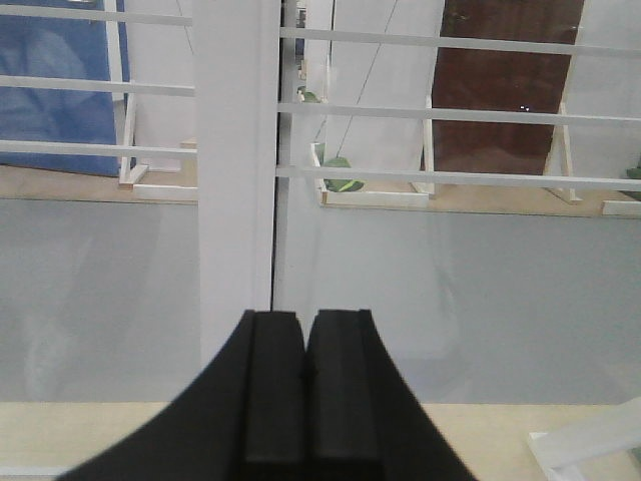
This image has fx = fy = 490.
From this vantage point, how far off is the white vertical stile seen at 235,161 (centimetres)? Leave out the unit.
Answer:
47.0
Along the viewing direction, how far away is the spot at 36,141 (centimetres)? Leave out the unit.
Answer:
50.0
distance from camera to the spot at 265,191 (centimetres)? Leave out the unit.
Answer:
48.5
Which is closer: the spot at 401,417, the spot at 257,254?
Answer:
spot at 401,417
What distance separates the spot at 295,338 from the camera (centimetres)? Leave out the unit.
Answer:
10.4
